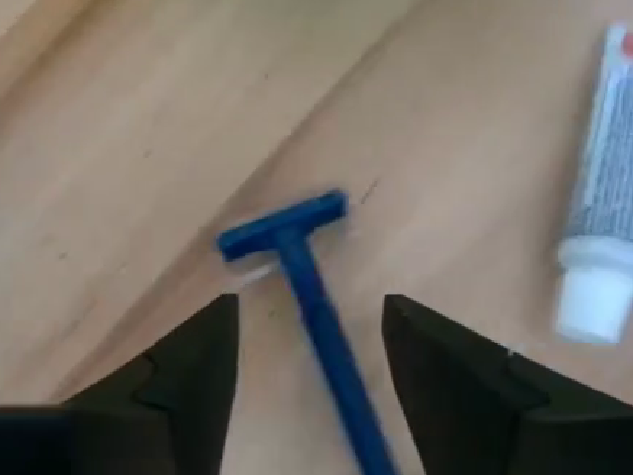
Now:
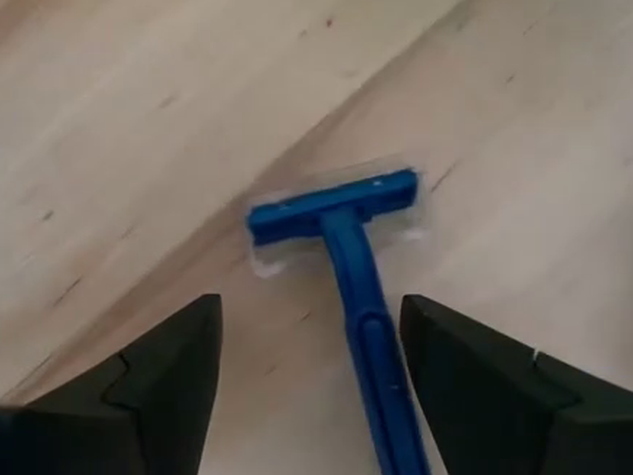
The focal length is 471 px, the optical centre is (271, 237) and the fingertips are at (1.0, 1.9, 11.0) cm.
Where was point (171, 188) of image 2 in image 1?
[155, 224]
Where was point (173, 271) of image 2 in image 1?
[164, 289]
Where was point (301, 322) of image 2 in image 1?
[267, 319]
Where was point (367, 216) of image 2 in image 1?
[310, 229]
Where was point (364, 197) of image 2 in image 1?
[303, 217]
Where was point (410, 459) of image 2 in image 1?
[371, 438]
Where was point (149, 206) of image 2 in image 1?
[140, 239]
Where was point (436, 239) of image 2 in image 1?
[370, 238]
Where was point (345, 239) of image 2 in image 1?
[294, 250]
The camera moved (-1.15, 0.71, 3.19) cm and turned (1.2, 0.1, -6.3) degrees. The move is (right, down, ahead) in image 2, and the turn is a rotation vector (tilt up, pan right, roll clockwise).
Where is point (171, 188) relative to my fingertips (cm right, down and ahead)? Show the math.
In image 1: (155, 224)
Lens distortion: small
Corrected for the turn = (155, 224) rotated by (-1.2, -0.1, 6.3) degrees = (156, 221)
Disparity in y = 221 - 188 = 33 px
Pixels from centre = 221 - 237 = -16 px
Depth = (focal length * move down - pixels from centre * move ahead) / disparity = (471 * 0.71 - (-16) * 3.19) / 33 = (334.41 - (-51.04)) / 33 = 385.45 / 33 = 11.7 cm
Right of the camera = (x - centre x) * depth / focal length = (171 - 271) * 11.7 / 471 = -2.5 cm
Down from the camera = (y - centre y) * depth / focal length = (188 - 237) * 11.7 / 471 = -1.2 cm
From the fingertips = (right, down, depth) - fingertips = (-2.5, -1.2, 11.7) - (1.0, 1.9, 11.0) = (-3.5, -3.1, 0.7) cm
Would closing now pinch that exact spot? no
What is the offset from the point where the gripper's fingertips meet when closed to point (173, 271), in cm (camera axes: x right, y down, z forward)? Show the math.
In image 1: (164, 289)
Lens distortion: small
Corrected for the turn = (164, 289) rotated by (-1.2, -0.1, 6.3) degrees = (157, 287)
Disparity in x = 157 - 173 = -16 px
Pixels from centre = 157 - 271 = -114 px
Depth = (focal length * move right - pixels from centre * move ahead) / disparity = (471 * (-1.15) - (-114) * 3.19) / (-16) = (-541.65 - (-363.66)) / (-16) = -177.99 / (-16) = 11.1 cm
Right of the camera = (x - centre x) * depth / focal length = (173 - 271) * 11.1 / 471 = -2.3 cm
Down from the camera = (y - centre y) * depth / focal length = (271 - 237) * 11.1 / 471 = 0.8 cm
From the fingertips = (right, down, depth) - fingertips = (-2.3, 0.8, 11.1) - (1.0, 1.9, 11.0) = (-3.3, -1.1, 0.1) cm
Would closing now pinch that exact spot? maybe
